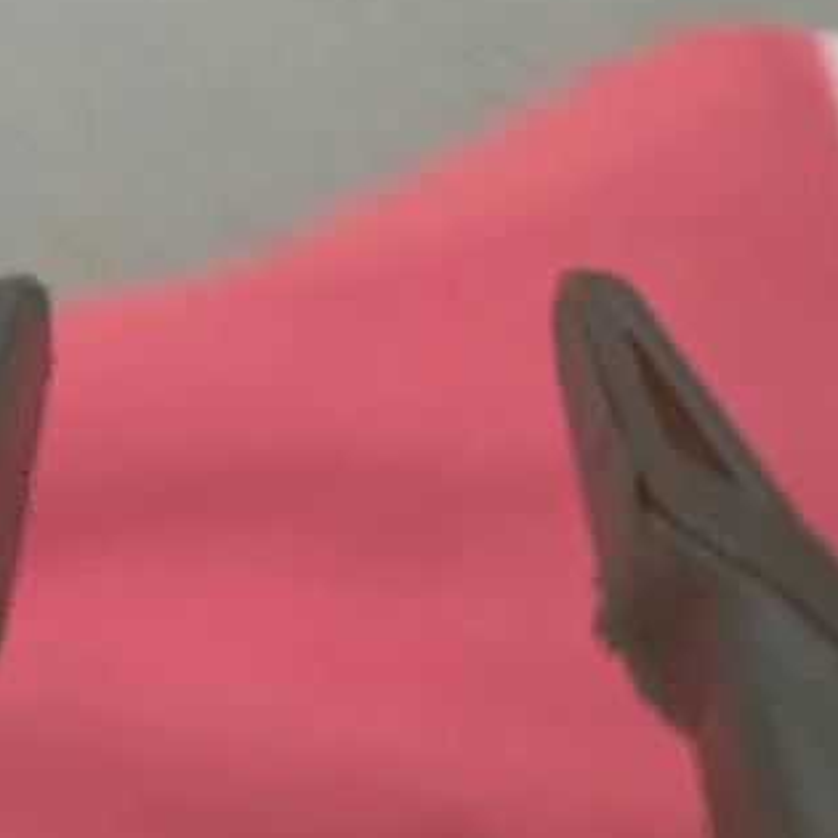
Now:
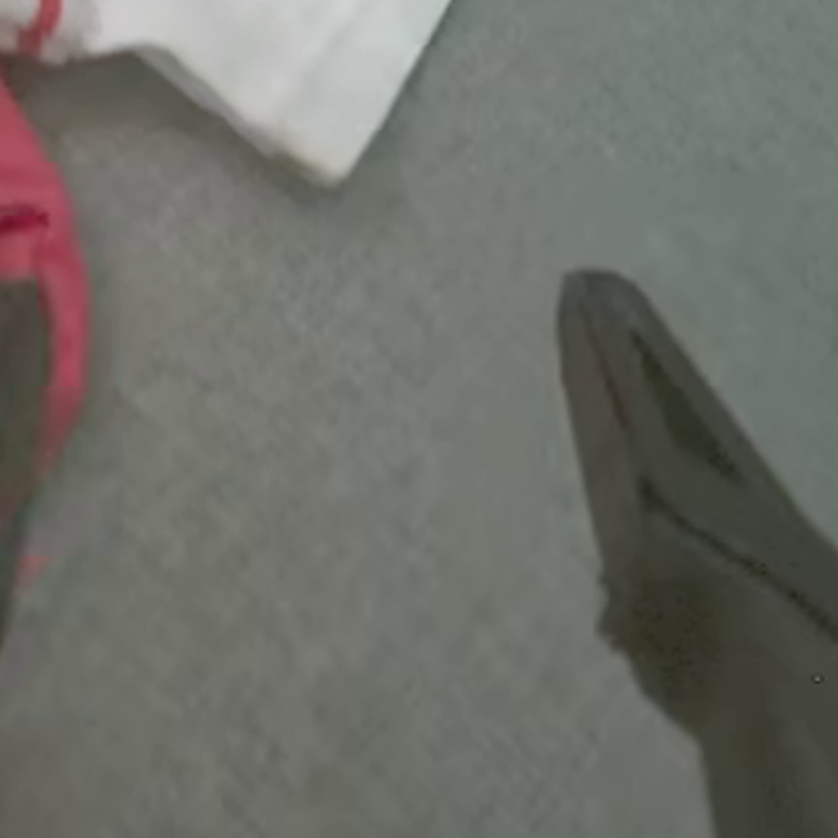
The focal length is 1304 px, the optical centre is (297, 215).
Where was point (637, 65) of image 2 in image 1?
out of view
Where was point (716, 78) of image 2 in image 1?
out of view
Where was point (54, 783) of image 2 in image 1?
out of view
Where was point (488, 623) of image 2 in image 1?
out of view
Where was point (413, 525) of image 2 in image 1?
out of view
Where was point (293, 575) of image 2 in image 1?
out of view
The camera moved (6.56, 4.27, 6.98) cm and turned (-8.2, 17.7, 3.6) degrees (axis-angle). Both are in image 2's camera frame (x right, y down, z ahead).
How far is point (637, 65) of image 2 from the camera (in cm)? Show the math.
Same point in image 1: out of view, so can't triangulate
Depth: about 24.1 cm
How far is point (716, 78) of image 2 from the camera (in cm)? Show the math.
Same point in image 1: out of view, so can't triangulate
Depth: about 24.7 cm
